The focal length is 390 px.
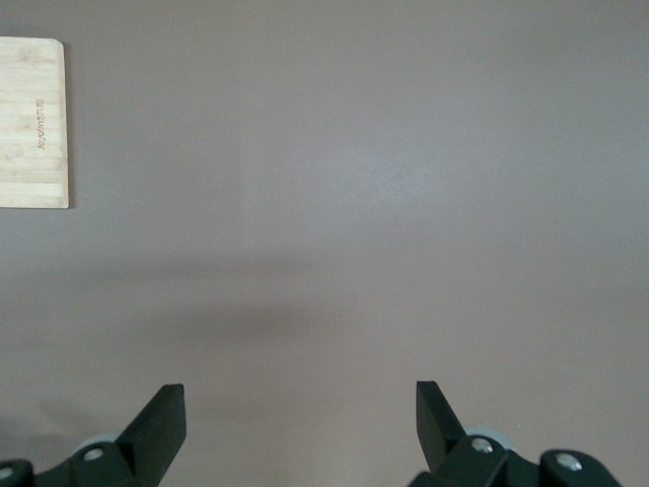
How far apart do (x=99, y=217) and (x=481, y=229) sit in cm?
58.0

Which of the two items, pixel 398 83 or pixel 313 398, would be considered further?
pixel 313 398

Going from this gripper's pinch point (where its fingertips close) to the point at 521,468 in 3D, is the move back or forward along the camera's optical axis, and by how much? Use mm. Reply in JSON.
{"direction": "back", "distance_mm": 63}

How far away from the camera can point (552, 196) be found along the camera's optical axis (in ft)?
1.95

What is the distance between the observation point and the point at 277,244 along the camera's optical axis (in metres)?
0.60

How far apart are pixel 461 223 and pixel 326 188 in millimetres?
214

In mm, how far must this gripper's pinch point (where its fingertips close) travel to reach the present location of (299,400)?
496

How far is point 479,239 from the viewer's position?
59.9 centimetres

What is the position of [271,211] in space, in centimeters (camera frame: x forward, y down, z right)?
(59.2, -5.1, -8.4)

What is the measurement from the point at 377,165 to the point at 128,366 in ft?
1.63

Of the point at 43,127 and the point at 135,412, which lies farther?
the point at 135,412

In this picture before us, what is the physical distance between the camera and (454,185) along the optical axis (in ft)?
1.94

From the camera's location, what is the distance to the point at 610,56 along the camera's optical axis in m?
0.57

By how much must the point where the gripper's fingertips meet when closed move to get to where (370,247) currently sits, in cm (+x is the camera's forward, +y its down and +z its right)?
(43.5, -5.7, 7.7)

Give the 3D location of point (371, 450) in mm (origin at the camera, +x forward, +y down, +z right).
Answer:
(631, 333, 72)

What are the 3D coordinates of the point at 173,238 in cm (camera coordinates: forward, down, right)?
(59.5, -0.9, -23.3)

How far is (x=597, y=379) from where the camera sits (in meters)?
0.62

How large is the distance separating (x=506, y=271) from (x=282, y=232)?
1.149 ft

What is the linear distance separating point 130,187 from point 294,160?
250 millimetres

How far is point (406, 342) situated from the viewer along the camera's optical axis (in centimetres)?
61.4

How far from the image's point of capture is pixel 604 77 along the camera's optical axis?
577 millimetres

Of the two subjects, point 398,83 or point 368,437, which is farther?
point 368,437

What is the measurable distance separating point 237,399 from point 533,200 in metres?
0.55

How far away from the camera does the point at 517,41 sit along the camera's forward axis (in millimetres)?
571

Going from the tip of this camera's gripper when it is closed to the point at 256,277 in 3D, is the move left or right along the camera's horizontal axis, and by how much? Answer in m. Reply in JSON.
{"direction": "left", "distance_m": 0.098}
